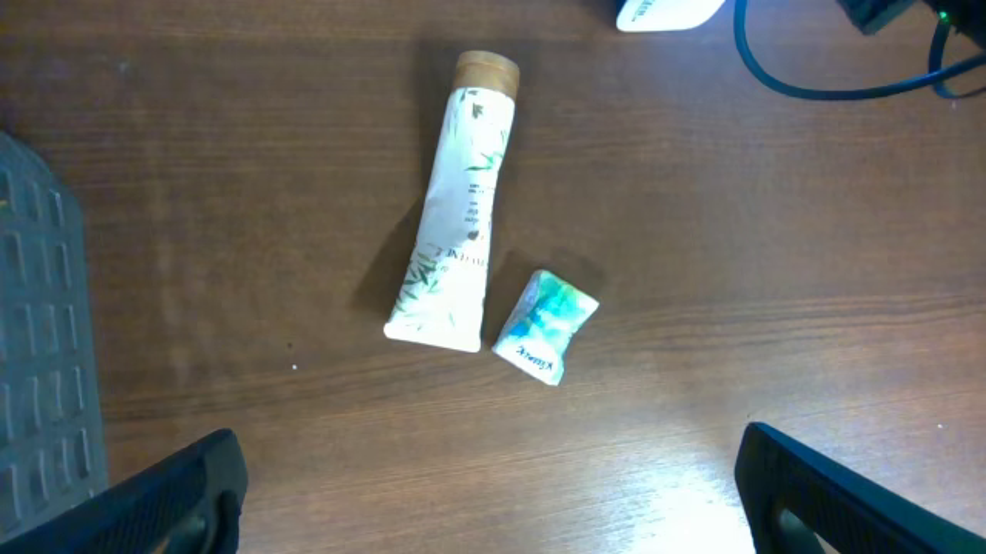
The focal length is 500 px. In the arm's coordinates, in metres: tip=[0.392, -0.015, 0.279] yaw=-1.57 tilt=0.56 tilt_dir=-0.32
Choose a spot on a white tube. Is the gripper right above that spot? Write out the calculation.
White tube: pixel (436, 317)
Spot straight below the gripper: (417, 350)
Gap right in the picture ≈ 0.011 m
Gap up in the picture ≈ 0.025 m
Picture right, in the arm's axes = (cos(yaw), sin(yaw)) = (cos(-1.57), sin(-1.57)) = (0.001, -1.000)
Picture up, in the arm's axes = (-sin(yaw), cos(yaw)) = (1.000, 0.001)
Move = gap right × picture right + gap up × picture up = 0.011 × (0.001, -1.000) + 0.025 × (1.000, 0.001) = (0.025, -0.011) m
New position = tip + move = (0.392, -0.015) + (0.025, -0.011) = (0.417, -0.026) m
Distance to move = √(0.025² + (-0.011)²) = 0.027 m
Lined up (within 0.02 m)? 0.027 ≥ 0.02, so no
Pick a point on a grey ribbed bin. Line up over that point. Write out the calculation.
Grey ribbed bin: pixel (53, 451)
Spot straight below the gripper: (417, 350)
Gap right in the picture ≈ -0.190 m
Gap up in the picture ≈ -0.046 m
Picture right, in the arm's axes = (cos(yaw), sin(yaw)) = (cos(-1.57), sin(-1.57)) = (0.001, -1.000)
Picture up, in the arm's axes = (-sin(yaw), cos(yaw)) = (1.000, 0.001)
Move = gap right × picture right + gap up × picture up = -0.190 × (0.001, -1.000) + (-0.046) × (1.000, 0.001) = (-0.046, 0.190) m
New position = tip + move = (0.392, -0.015) + (-0.046, 0.190) = (0.346, 0.175) m
Distance to move = √((-0.046)² + 0.190²) = 0.195 m
Lined up before the move (within 0.02 m)? 0.195 ≥ 0.02, so no
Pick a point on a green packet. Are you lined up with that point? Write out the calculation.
Green packet: pixel (552, 310)
Spot straight below the gripper: (417, 350)
Gap right in the picture ≈ 0.094 m
Gap up in the picture ≈ 0.031 m
Picture right, in the arm's axes = (cos(yaw), sin(yaw)) = (cos(-1.57), sin(-1.57)) = (0.001, -1.000)
Picture up, in the arm's axes = (-sin(yaw), cos(yaw)) = (1.000, 0.001)
Move = gap right × picture right + gap up × picture up = 0.094 × (0.001, -1.000) + 0.031 × (1.000, 0.001) = (0.031, -0.094) m
New position = tip + move = (0.392, -0.015) + (0.031, -0.094) = (0.423, -0.109) m
Distance to move = √(0.031² + (-0.094)²) = 0.099 m
Lined up (within 0.02 m)? 0.099 ≥ 0.02, so no
